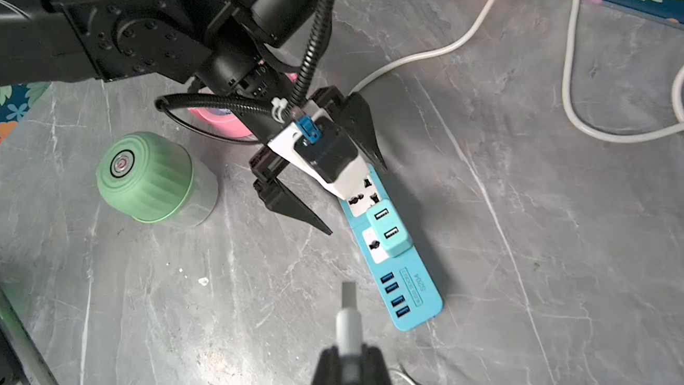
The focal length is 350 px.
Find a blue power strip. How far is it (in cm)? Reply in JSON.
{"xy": [406, 288], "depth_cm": 33.2}
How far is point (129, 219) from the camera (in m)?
0.482
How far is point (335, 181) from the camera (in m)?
0.253
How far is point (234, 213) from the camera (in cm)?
44.3
